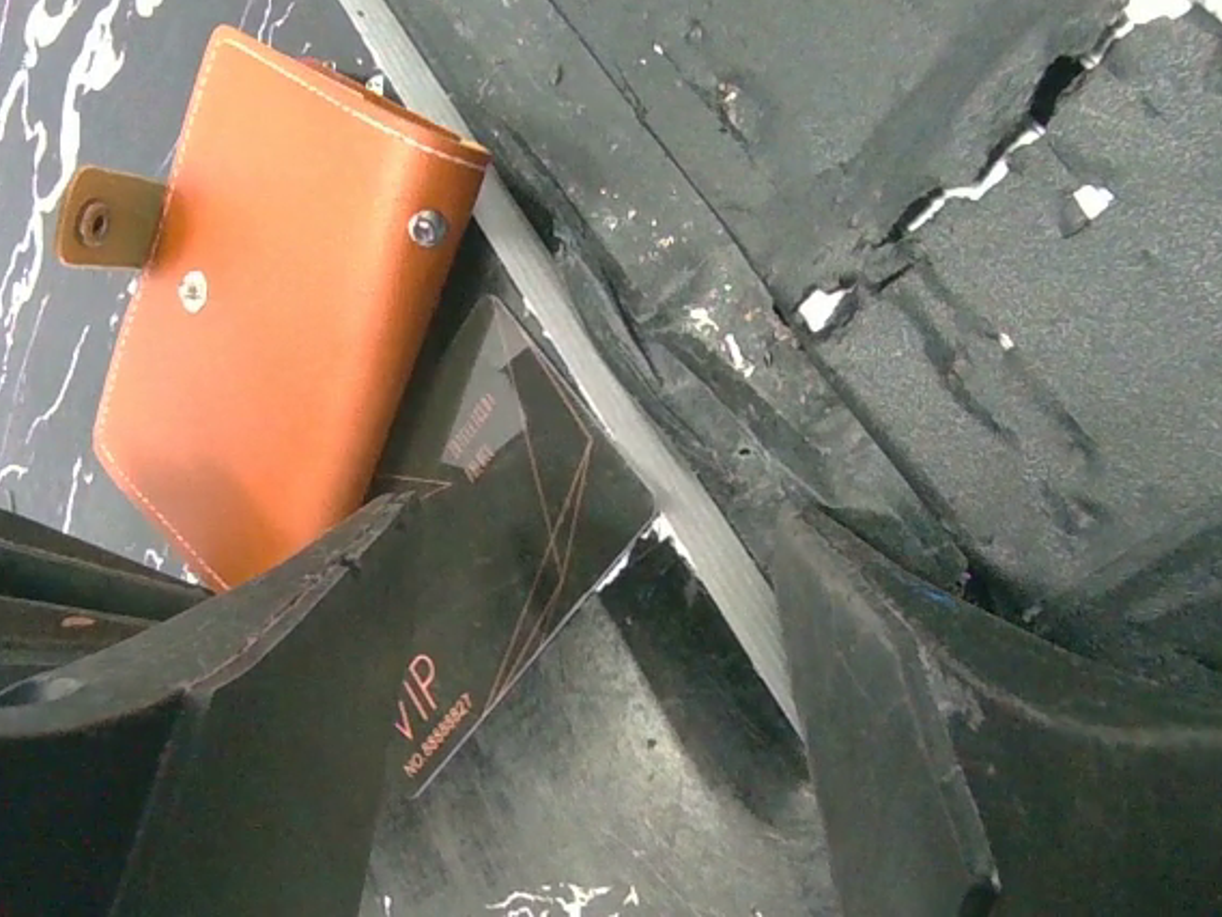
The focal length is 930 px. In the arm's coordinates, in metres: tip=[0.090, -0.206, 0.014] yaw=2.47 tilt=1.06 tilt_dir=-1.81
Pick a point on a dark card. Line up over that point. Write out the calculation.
Dark card: pixel (506, 463)
Where the gripper would land: (610, 518)
Error right in the picture: about -0.023 m
Error up in the picture: about 0.008 m
Picture right, in the arm's axes = (cos(yaw), sin(yaw)) = (cos(2.47), sin(2.47)) = (-0.783, 0.622)
Picture up, in the arm's axes = (-sin(yaw), cos(yaw)) = (-0.622, -0.783)
Move = error right * picture right + error up * picture up = -0.023 * (-0.783, 0.622) + 0.008 * (-0.622, -0.783) = (0.013, -0.021) m
Target = tip + move = (0.090, -0.206) + (0.013, -0.021) = (0.103, -0.227) m
Length of the move = sqrt(0.013^2 + (-0.021)^2) = 0.025 m
Lined up already (within 0.02 m)? 0.025 >= 0.02, so no
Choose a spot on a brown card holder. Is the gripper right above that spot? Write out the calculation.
Brown card holder: pixel (291, 244)
Where the gripper would land: (610, 518)
Error right in the picture: about -0.059 m
Error up in the picture: about 0.048 m
Picture right, in the arm's axes = (cos(yaw), sin(yaw)) = (cos(2.47), sin(2.47)) = (-0.783, 0.622)
Picture up, in the arm's axes = (-sin(yaw), cos(yaw)) = (-0.622, -0.783)
Move = error right * picture right + error up * picture up = -0.059 * (-0.783, 0.622) + 0.048 * (-0.622, -0.783) = (0.016, -0.074) m
Target = tip + move = (0.090, -0.206) + (0.016, -0.074) = (0.106, -0.280) m
Length of the move = sqrt(0.016^2 + (-0.074)^2) = 0.076 m
Lined up (within 0.02 m)? 0.076 >= 0.02, so no
